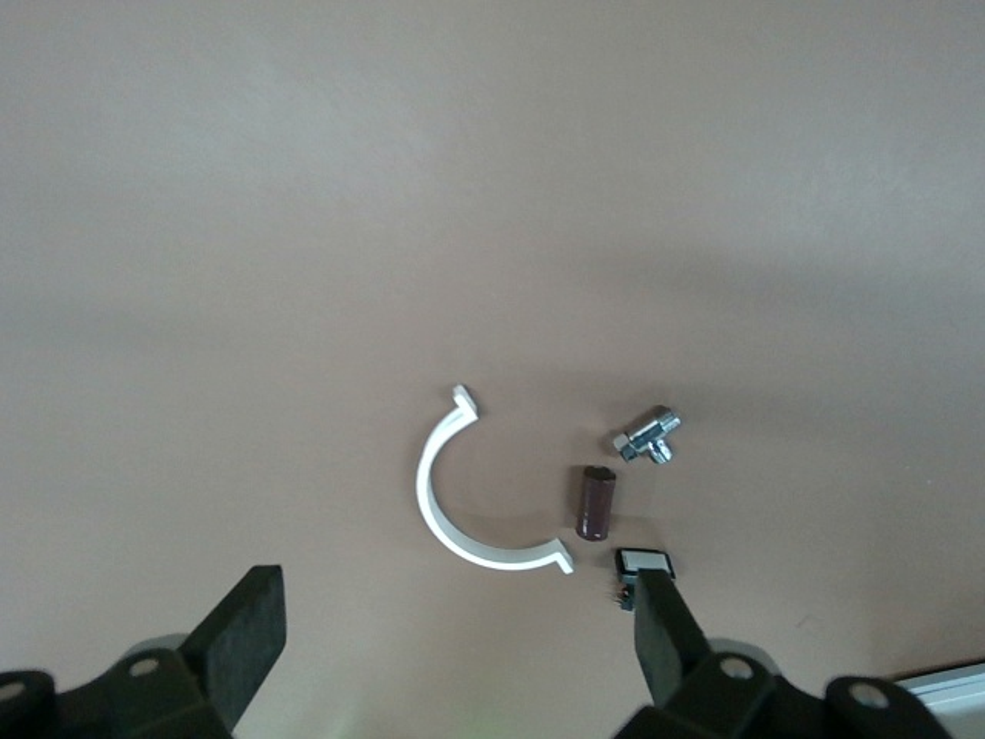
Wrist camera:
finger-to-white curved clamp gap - 39.5 cm
